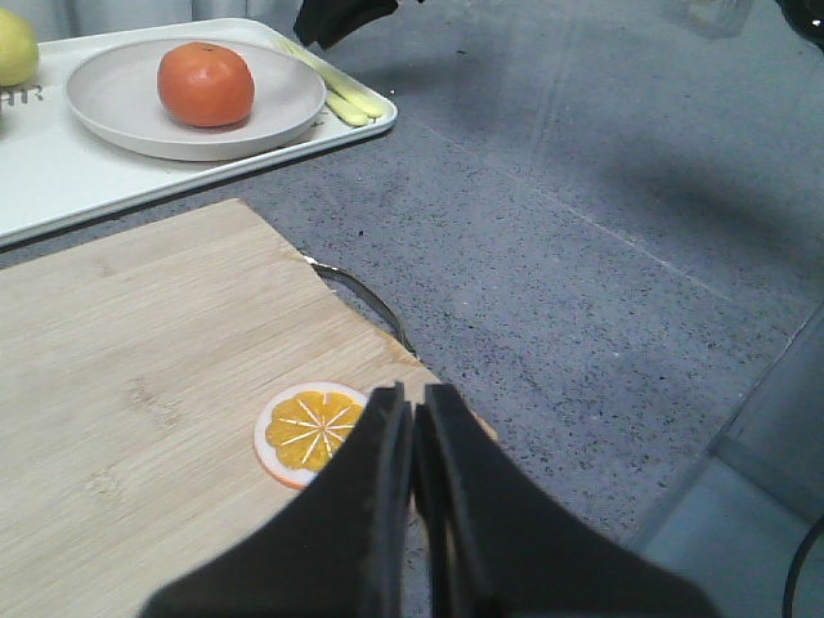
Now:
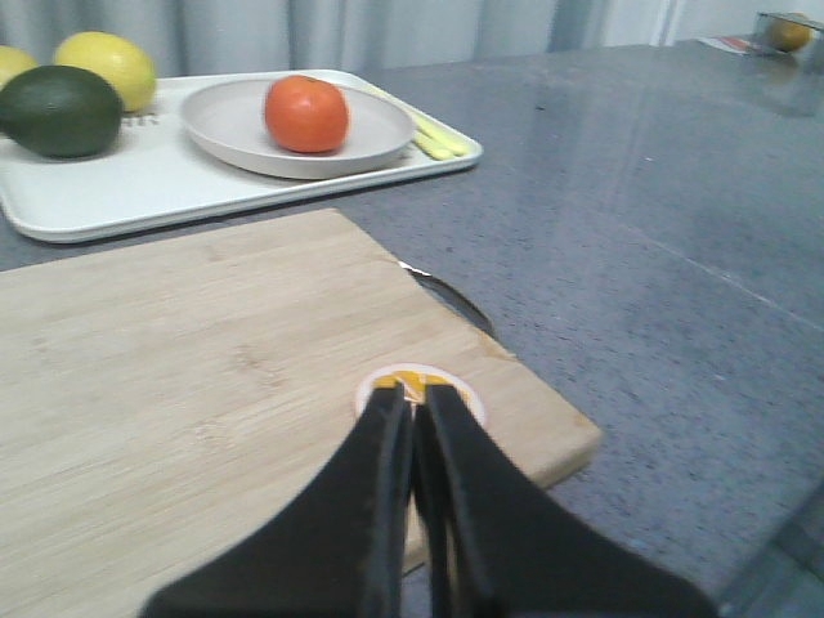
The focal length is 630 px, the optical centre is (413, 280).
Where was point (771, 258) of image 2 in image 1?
[678, 216]
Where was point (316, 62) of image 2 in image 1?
[220, 7]
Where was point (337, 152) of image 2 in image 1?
[244, 124]
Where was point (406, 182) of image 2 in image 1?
[318, 154]
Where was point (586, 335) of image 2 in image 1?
[493, 322]
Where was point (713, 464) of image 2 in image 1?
[605, 451]
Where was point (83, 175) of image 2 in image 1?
out of view
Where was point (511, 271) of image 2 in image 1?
[423, 254]
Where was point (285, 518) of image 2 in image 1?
on the gripper
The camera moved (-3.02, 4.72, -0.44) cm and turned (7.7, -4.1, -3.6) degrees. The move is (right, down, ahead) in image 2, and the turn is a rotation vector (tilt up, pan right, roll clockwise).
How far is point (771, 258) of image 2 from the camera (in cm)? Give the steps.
Match in image 1: (678, 216)
Lens distortion: small
Without the rotation = (678, 216) rotated by (-7.7, 4.1, 3.6) degrees = (733, 319)
Disparity in y = 319 - 258 = 61 px
Pixels from centre = 319 - 280 = 39 px
Depth = (focal length * move down - pixels from centre * move ahead) / disparity = (630 * 4.72 - 39 * (-0.44)) / 61 = (2973.6 - (-17.16)) / 61 = 2990.76 / 61 = 49.0 cm
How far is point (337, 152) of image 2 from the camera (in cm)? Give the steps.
Match in image 1: (244, 124)
Lens distortion: small
Without the rotation = (244, 124) rotated by (-7.7, 4.1, 3.6) degrees = (302, 205)
Disparity in y = 205 - 152 = 53 px
Pixels from centre = 205 - 280 = -75 px
Depth = (focal length * move down - pixels from centre * move ahead) / disparity = (630 * 4.72 - (-75) * (-0.44)) / 53 = (2973.6 - 33) / 53 = 2940.6 / 53 = 55.5 cm
